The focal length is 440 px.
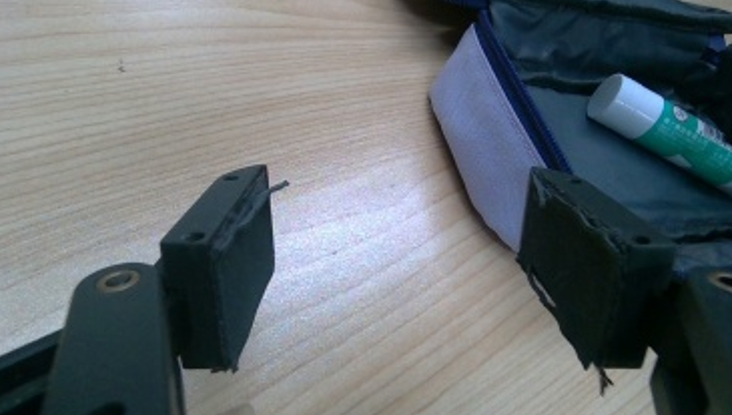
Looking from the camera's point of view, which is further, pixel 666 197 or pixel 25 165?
pixel 666 197

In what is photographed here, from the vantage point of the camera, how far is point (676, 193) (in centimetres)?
22.4

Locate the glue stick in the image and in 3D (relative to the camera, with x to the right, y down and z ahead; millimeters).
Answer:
(682,135), at (163, -37, 219)

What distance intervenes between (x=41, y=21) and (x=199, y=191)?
3.49 inches

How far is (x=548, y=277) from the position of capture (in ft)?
0.313

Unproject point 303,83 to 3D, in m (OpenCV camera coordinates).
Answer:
(-0.026, -0.053, 0.185)

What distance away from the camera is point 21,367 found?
0.064 meters

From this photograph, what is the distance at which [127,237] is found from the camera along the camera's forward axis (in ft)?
0.435

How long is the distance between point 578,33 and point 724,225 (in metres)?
0.126

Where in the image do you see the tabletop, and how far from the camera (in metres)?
(147, 85), 0.160 metres

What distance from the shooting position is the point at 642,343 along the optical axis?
7.7 centimetres

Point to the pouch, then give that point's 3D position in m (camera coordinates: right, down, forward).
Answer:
(488,135), at (0.048, -0.028, 0.170)

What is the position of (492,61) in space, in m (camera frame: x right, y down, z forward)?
(0.052, -0.060, 0.176)

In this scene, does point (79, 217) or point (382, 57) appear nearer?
point (79, 217)

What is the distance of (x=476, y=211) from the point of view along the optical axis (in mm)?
183

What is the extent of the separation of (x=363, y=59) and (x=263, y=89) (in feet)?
0.179

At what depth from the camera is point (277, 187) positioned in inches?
6.15

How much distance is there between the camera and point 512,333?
16.1cm

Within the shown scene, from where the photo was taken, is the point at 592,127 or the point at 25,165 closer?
the point at 25,165

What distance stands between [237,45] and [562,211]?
15.1cm
